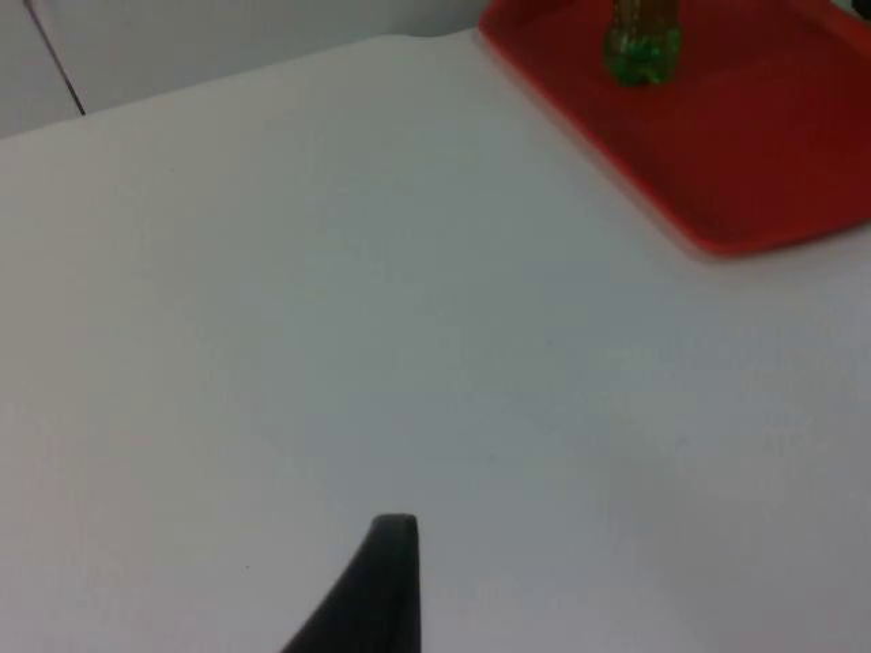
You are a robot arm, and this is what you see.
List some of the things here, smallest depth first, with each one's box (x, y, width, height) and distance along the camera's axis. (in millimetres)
red tray: [480, 0, 391, 254], 601 mm
green plastic bottle: [604, 0, 76, 86], 627 mm

